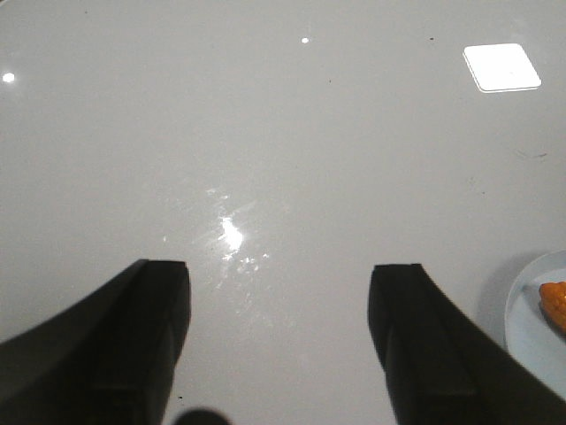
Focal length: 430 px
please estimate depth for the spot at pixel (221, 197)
about 46.4 centimeters
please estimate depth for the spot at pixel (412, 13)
about 64.2 centimeters
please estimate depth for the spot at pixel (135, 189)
about 47.1 centimeters
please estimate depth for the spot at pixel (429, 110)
about 53.2 centimeters
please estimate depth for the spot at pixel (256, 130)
about 51.8 centimeters
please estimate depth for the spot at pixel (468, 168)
about 48.1 centimeters
